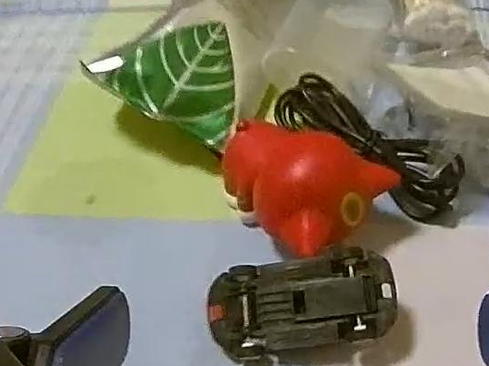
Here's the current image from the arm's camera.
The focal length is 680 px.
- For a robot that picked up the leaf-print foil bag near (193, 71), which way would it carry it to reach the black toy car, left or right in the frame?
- Right.
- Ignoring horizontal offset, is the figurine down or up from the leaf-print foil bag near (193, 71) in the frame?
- Down.
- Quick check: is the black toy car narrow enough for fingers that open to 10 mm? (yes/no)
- No.
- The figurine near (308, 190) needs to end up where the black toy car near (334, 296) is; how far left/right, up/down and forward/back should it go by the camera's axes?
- Right: 9 mm / down: 35 mm / back: 20 mm.
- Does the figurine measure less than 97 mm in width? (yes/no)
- Yes.
